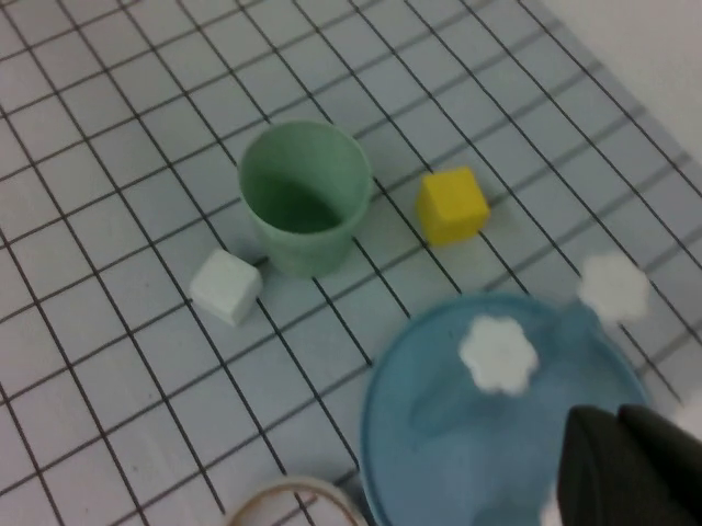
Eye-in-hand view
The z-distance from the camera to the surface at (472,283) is 18.1 inches.
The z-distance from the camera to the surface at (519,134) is 20.1 inches.
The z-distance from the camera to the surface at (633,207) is 19.4 inches.
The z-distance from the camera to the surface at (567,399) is 16.9 inches.
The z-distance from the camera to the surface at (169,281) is 17.4 inches.
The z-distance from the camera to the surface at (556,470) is 16.1 inches.
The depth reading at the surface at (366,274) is 17.9 inches.
